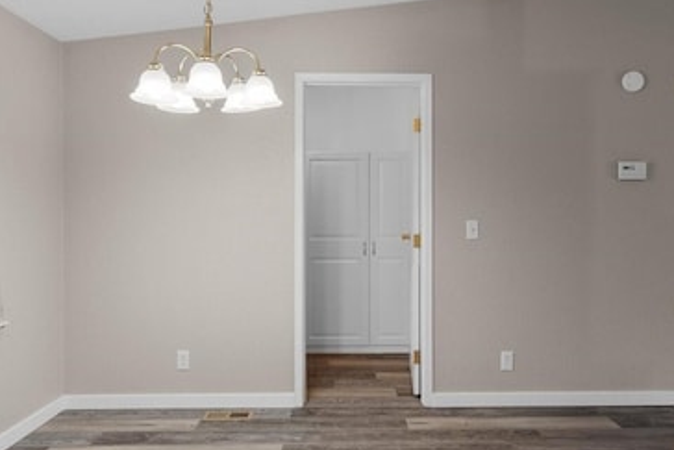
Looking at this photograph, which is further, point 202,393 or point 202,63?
point 202,393

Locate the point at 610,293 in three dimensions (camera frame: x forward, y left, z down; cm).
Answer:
(388, -177, 44)

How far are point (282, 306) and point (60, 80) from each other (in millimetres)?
2016

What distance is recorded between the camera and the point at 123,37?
3869 millimetres

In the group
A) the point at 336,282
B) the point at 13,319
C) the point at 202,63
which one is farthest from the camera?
the point at 336,282

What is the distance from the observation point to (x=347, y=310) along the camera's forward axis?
5.59 metres

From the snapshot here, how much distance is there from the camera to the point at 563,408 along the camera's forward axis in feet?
12.7

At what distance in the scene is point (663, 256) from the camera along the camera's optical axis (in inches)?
152

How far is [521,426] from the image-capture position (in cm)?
354

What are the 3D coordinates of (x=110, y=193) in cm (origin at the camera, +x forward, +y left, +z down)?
(392, 145, -21)

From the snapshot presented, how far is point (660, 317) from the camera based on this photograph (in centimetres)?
387

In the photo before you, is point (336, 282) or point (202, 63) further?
point (336, 282)

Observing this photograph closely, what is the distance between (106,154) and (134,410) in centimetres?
164

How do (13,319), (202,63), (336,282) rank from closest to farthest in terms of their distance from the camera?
(202,63) < (13,319) < (336,282)

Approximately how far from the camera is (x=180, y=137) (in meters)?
3.89

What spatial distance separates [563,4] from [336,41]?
4.91 ft

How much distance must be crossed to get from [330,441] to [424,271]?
1206 mm

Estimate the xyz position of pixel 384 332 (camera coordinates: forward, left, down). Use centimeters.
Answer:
(557, -44, 97)

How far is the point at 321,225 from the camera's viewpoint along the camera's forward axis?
18.3 feet

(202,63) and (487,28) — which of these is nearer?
(202,63)

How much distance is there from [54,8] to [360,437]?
290cm

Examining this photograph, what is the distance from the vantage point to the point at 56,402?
3891 millimetres

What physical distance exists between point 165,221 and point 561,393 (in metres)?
2.78
